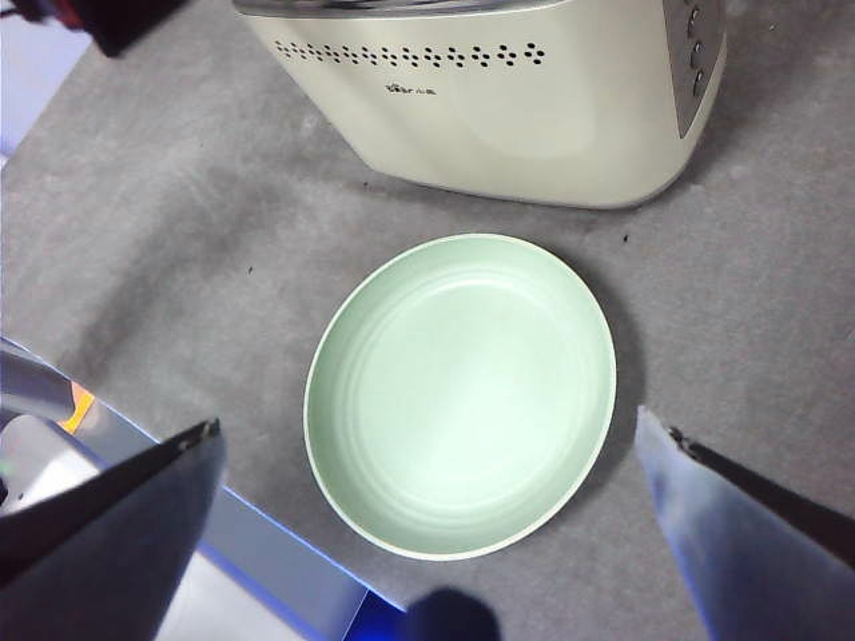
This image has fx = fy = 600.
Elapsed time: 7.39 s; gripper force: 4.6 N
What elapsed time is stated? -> The stated elapsed time is 7.39 s.
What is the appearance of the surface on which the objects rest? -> The objects rest on a grey, slightly mottled surface.
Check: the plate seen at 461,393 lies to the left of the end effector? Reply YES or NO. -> NO
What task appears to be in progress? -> A gripper appears to be positioned over a round item, possibly in order to pick it up or place something on it, although the exact task is unclear.
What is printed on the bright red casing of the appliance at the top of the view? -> The casing is cream, not red; it bears a small dark logo.
